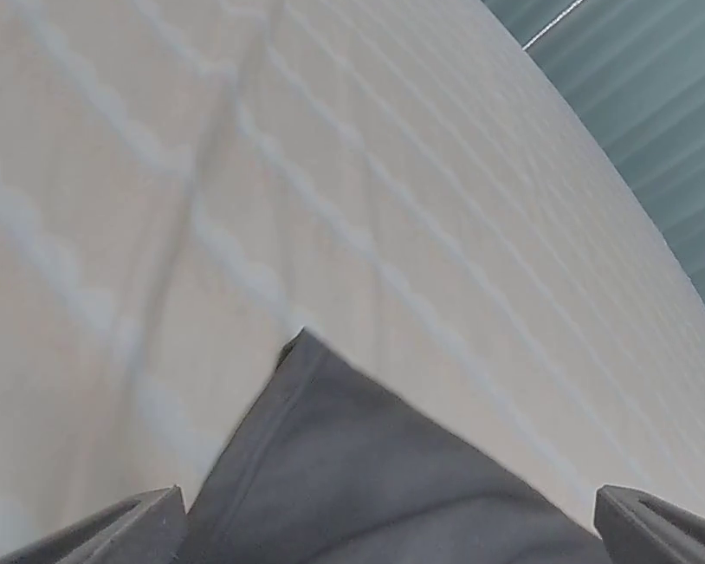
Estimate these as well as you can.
In this image, the depth of pixel x=573, y=274 is roughly 48.4 cm.
The scene depth at pixel x=672, y=484 is 41.9 cm.
Pixel x=524, y=306 is at a depth of 37.1 cm.
